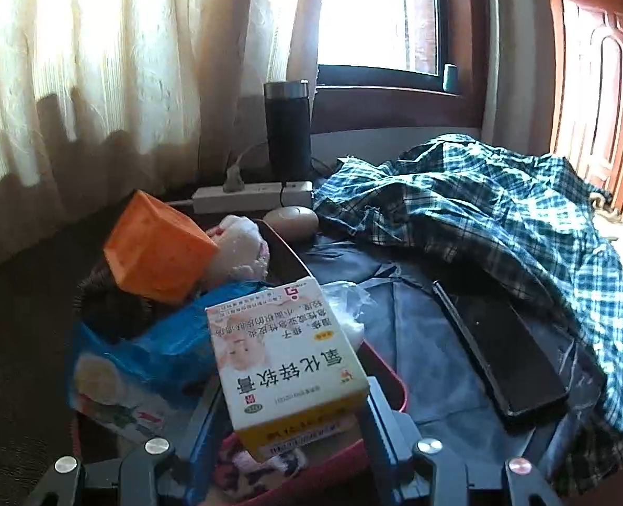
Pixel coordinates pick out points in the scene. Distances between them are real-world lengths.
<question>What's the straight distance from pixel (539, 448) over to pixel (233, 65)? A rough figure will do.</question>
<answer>about 64 cm</answer>
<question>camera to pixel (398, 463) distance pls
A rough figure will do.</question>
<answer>about 6 cm</answer>
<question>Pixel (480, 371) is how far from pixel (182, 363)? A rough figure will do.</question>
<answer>about 22 cm</answer>
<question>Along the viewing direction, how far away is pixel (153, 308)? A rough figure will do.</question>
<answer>about 19 cm</answer>
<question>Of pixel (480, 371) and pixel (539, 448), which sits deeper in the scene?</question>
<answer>pixel (480, 371)</answer>
